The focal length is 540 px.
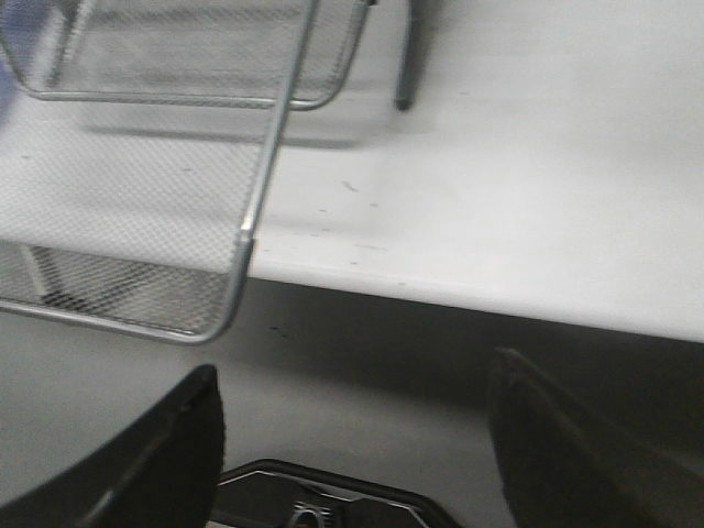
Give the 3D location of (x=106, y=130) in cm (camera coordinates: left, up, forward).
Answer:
(18.1, 9.0, 40.7)

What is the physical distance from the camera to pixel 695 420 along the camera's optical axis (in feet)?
2.746

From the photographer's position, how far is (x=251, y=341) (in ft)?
3.779

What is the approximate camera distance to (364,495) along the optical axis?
0.933 m

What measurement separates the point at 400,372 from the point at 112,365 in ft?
2.175

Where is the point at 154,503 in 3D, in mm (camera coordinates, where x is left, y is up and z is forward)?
(28, -36, 79)

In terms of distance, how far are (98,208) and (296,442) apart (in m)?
0.778

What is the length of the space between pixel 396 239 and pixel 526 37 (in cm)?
14.8

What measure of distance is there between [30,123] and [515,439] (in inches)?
17.85

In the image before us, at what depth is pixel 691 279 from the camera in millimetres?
275

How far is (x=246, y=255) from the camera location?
20.6cm

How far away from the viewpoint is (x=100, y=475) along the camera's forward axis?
7.3 centimetres

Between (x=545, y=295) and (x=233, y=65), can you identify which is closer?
(x=545, y=295)

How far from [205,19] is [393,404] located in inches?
31.52

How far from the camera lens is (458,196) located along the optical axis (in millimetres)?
318

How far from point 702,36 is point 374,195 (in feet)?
0.667

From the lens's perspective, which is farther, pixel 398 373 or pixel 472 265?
pixel 398 373

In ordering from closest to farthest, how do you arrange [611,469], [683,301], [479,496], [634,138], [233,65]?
[611,469] → [683,301] → [634,138] → [233,65] → [479,496]

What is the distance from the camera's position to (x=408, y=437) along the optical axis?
1.002 metres

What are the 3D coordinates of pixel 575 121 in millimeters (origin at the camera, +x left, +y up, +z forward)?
(-130, 74, 311)

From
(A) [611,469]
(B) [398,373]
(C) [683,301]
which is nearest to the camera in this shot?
(A) [611,469]

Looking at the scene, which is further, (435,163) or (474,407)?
(474,407)

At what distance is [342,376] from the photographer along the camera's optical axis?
1.069m
